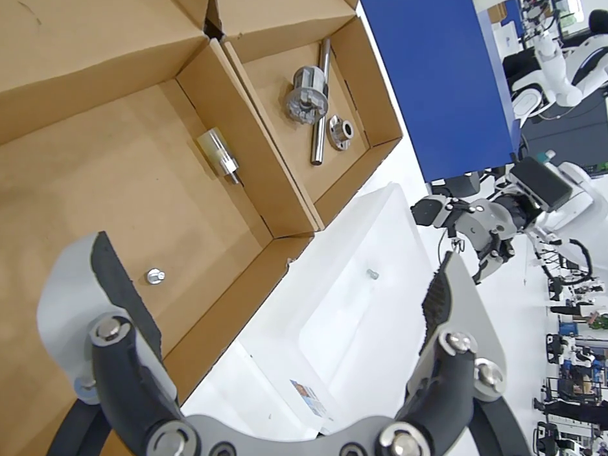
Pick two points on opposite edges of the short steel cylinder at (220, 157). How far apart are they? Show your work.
True size ~ 6.0 cm
Endpoints: (205, 132), (236, 183)
Apparent size = sqrt((236 - 205)**2 + (183 - 132)**2) = 60 px
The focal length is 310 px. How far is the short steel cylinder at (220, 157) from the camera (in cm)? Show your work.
Depth = focal length * true size / apparent size = 310 * 6.0 / 60 = 31.0 cm
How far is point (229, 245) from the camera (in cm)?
33.1
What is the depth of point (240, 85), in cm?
28.1
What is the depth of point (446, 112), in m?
0.932
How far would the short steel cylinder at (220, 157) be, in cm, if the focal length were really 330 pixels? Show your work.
Depth = focal length * true size / apparent size = 330 * 6.0 / 60 = 33.0 cm
